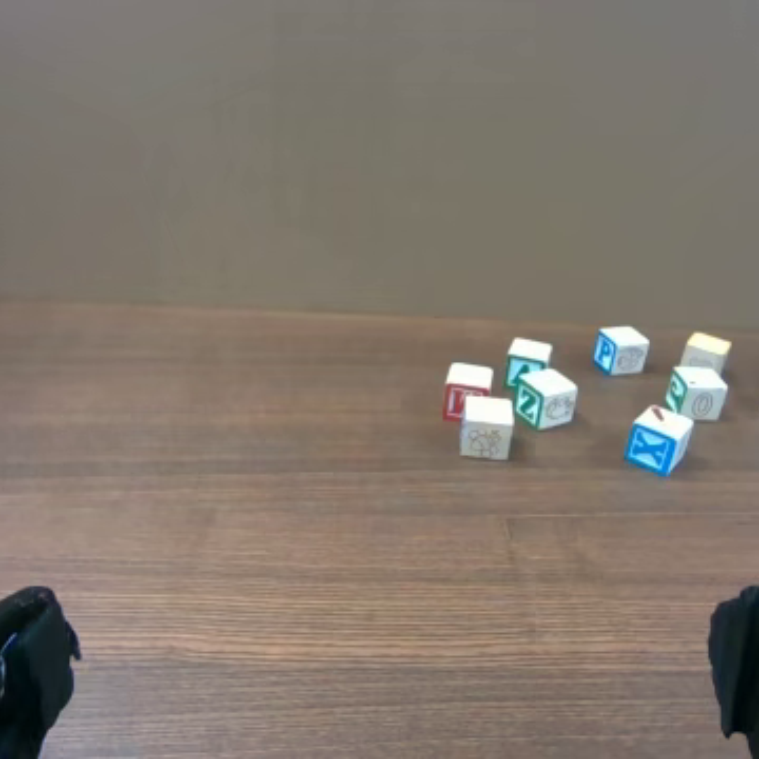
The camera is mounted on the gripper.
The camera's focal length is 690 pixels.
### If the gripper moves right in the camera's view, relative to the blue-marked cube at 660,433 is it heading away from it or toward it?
Toward it

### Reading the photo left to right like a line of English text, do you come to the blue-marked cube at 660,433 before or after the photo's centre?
After

